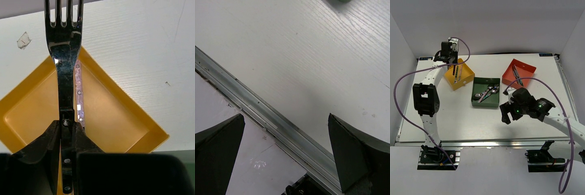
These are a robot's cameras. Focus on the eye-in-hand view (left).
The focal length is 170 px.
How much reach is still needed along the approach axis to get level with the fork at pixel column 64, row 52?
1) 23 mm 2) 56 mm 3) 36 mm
1) 23 mm
